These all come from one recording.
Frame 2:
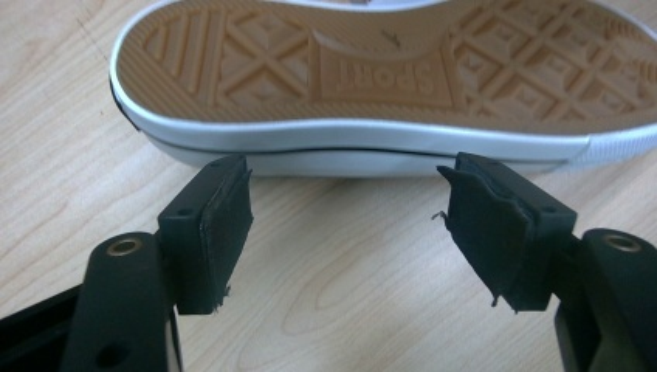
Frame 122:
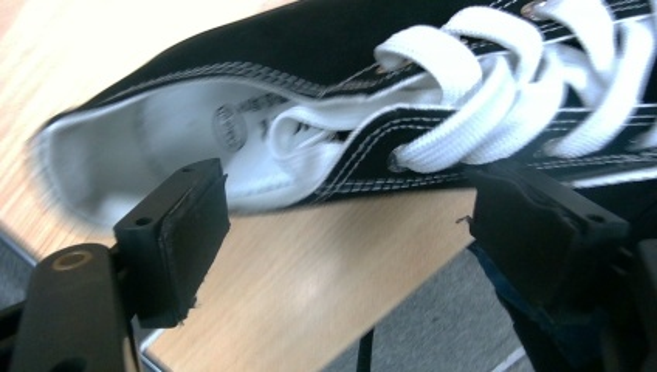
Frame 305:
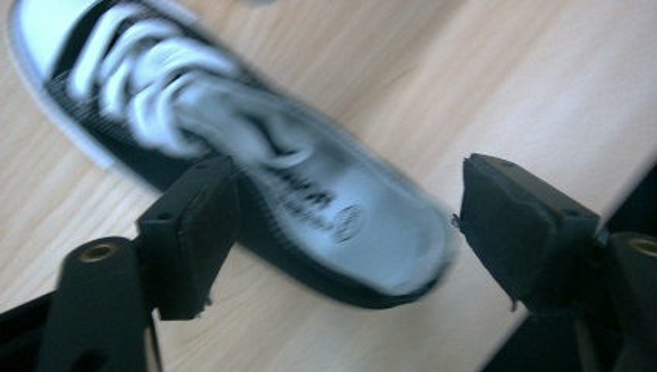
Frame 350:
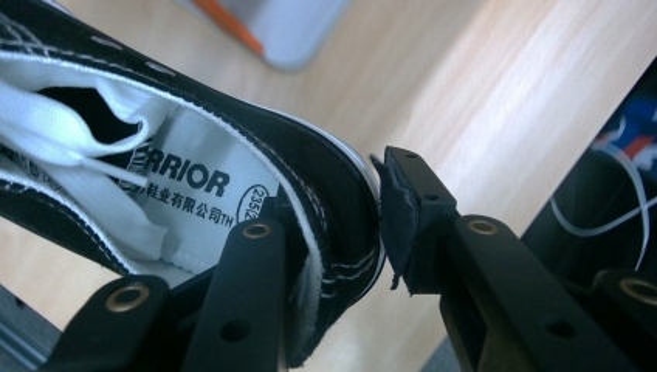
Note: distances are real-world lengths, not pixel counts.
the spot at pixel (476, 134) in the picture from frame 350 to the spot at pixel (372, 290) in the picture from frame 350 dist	15 centimeters
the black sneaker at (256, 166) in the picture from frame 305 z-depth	16 centimeters
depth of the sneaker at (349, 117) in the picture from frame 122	11 centimeters
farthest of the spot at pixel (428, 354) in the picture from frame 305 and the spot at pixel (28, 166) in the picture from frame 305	The spot at pixel (28, 166) in the picture from frame 305
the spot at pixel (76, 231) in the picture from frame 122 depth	18 centimeters
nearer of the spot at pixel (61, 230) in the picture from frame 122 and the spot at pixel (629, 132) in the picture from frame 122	The spot at pixel (629, 132) in the picture from frame 122
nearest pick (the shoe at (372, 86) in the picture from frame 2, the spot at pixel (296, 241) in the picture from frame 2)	The shoe at (372, 86) in the picture from frame 2
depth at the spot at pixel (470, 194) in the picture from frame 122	16 centimeters
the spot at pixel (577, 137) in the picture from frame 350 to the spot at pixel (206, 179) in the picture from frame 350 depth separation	14 centimeters
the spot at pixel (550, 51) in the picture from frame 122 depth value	10 centimeters
